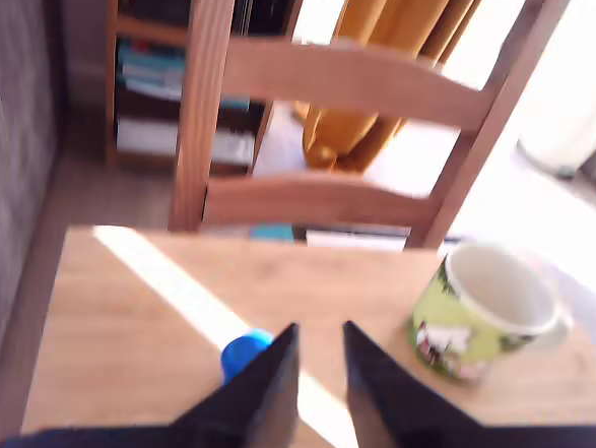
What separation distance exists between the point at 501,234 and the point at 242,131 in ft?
3.241

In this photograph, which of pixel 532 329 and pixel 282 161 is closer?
pixel 532 329

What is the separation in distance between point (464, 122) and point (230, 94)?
23.5 centimetres

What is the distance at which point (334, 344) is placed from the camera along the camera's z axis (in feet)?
1.101

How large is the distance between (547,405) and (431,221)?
24.1 centimetres

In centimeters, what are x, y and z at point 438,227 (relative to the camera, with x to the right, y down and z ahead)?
(16.5, 0.4, 54.1)

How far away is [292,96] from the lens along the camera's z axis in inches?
15.79

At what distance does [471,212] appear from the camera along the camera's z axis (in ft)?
5.466

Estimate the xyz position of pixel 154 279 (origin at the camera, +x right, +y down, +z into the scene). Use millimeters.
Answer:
(-104, 41, 334)

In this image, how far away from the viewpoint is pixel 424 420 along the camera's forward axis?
79 mm

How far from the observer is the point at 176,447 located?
2.17 inches

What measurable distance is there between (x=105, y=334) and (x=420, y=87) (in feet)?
1.101

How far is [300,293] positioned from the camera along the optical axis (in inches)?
14.25

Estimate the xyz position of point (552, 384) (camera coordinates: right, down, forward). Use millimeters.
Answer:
(201, 127, 362)

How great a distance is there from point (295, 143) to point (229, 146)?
41.4 cm

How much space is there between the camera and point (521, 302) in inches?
13.22

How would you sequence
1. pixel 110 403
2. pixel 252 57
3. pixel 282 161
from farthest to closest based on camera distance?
pixel 282 161 → pixel 252 57 → pixel 110 403

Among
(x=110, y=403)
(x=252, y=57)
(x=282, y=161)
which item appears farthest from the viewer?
(x=282, y=161)

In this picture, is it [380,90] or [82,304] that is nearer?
[82,304]

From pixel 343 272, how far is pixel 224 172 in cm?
90.5

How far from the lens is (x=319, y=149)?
1.382 m

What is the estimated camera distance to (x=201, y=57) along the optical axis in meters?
0.358
